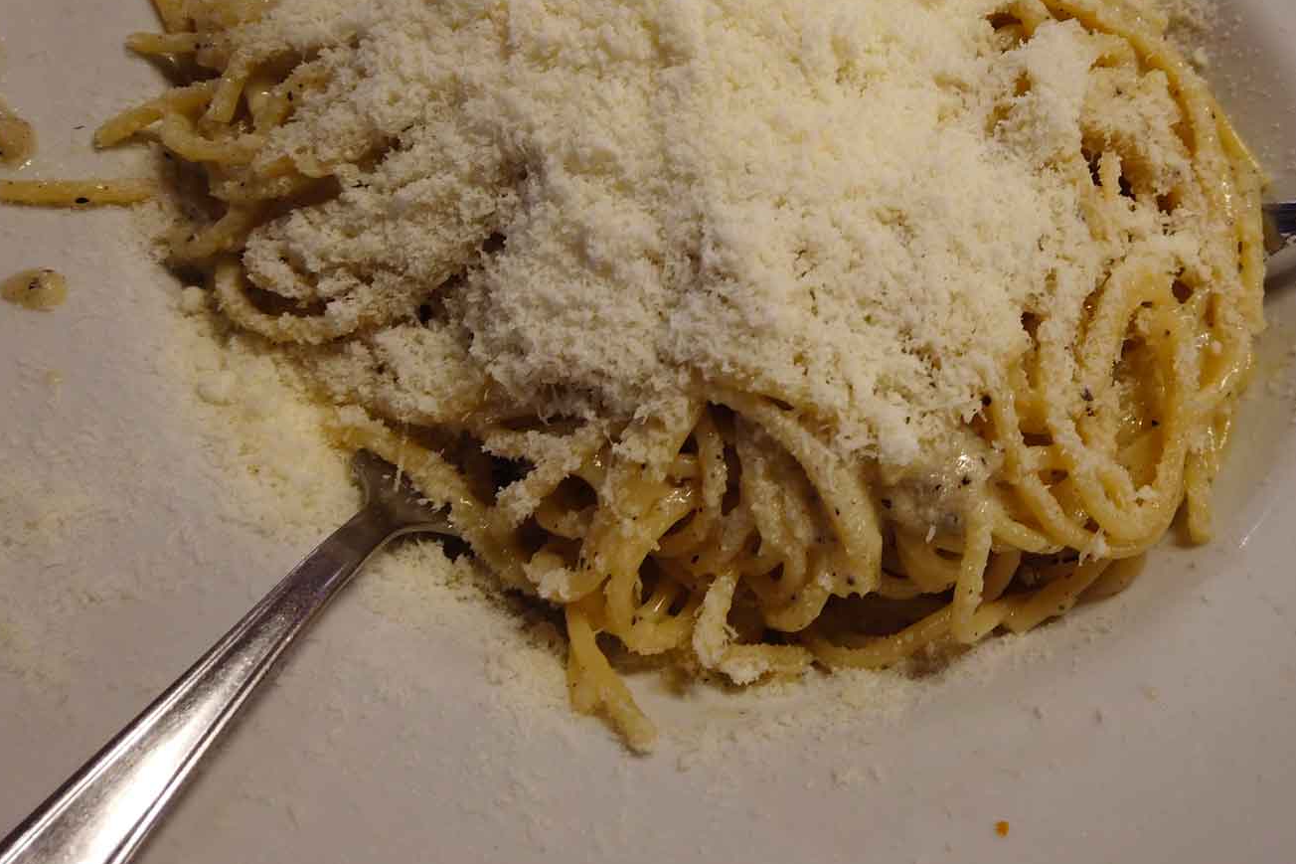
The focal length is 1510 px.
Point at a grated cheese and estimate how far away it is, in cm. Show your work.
Location: (667, 121)
Edge pixels: (251, 43), (1190, 244)
Size in pixels = sqrt((1190 - 251)^2 + (244 - 43)^2) = 960 px
Real size ≈ 14.5 cm
Distance = focal length * real size / size in pixels = 1510 * 14.5 / 960 = 22.8 cm
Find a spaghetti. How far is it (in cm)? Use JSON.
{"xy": [729, 450], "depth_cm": 23.1}
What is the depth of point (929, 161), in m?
0.223
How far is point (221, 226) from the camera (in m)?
0.242
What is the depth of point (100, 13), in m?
0.251
